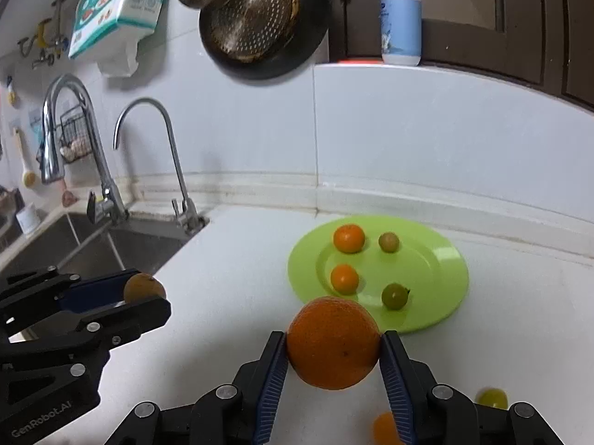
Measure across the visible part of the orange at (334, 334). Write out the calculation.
Physical size ≈ 3.8 cm
Edges: (323, 389), (342, 299)
Apparent size = √((342 − 323)² + (389 − 299)²) = 92 px
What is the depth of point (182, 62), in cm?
37.4
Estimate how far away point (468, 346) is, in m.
0.258
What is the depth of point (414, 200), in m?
0.425
